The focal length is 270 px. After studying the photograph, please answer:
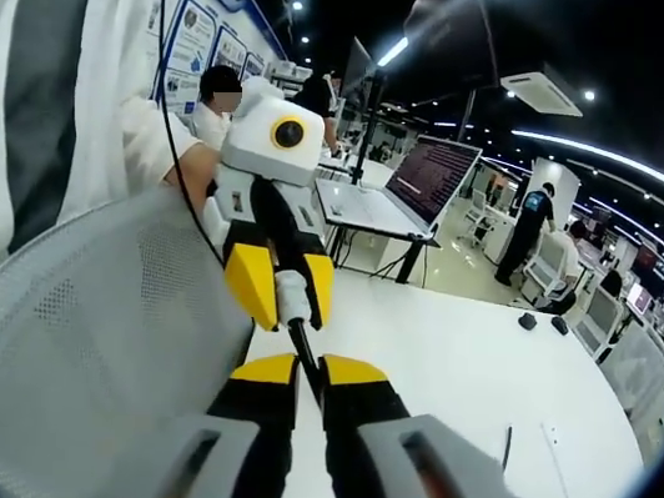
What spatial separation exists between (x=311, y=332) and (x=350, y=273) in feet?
0.796

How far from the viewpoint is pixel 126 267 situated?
7.15 inches

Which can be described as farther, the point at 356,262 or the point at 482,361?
the point at 356,262

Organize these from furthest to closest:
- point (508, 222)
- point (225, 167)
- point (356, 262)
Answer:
1. point (508, 222)
2. point (356, 262)
3. point (225, 167)

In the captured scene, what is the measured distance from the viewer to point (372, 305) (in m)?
0.557

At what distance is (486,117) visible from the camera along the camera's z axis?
4.386 meters

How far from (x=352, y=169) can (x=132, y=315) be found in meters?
1.459

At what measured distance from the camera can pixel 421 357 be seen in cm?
44.6

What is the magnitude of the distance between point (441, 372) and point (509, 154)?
6.359 meters

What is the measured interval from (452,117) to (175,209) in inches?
210.50

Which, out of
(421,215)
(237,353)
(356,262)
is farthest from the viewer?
(356,262)

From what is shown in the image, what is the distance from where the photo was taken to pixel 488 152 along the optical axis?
4.956m

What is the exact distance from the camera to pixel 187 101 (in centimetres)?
182.5

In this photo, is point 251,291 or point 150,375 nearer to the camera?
point 251,291

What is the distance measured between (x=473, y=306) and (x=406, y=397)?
0.447 metres

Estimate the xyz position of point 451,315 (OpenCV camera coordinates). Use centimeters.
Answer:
(30.6, 17.0, 60.9)

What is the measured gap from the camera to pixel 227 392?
72 millimetres

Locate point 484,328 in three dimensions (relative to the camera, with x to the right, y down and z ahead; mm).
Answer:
(409, 215, 592)

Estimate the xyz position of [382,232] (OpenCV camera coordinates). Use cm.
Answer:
(11.1, -3.5, 56.9)

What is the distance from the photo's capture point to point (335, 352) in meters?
0.407

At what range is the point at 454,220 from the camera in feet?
15.847

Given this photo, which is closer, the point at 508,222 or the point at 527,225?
the point at 527,225

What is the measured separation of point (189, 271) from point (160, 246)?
5.1cm
